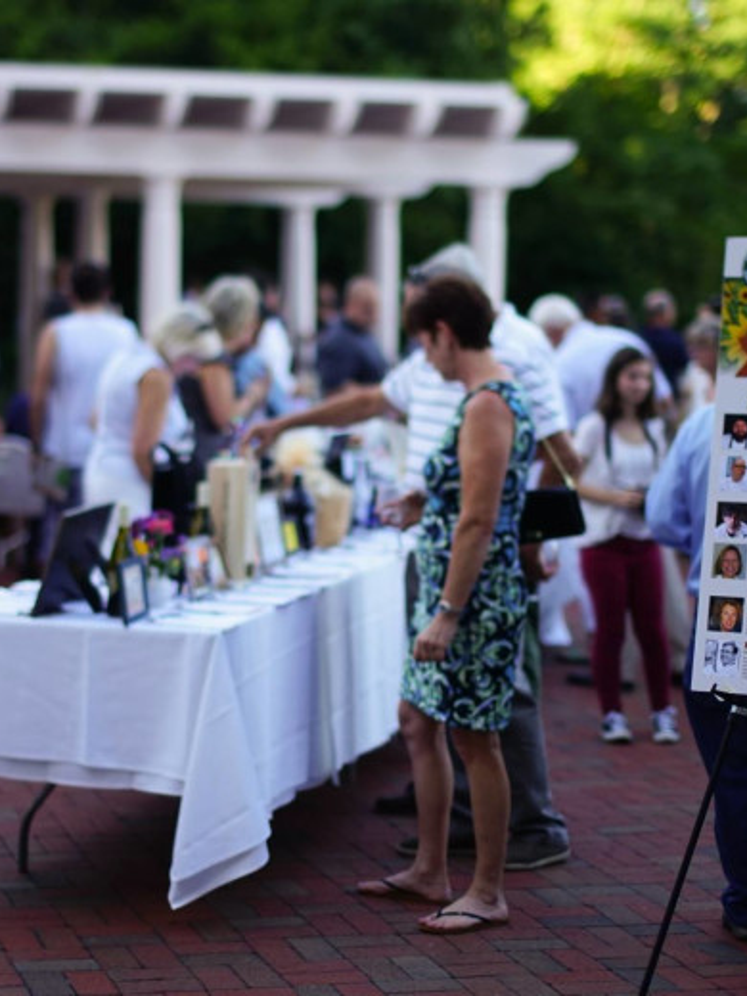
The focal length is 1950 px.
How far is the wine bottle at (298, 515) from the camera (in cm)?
789.8
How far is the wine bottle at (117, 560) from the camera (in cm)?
597.3
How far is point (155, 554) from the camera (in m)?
6.414
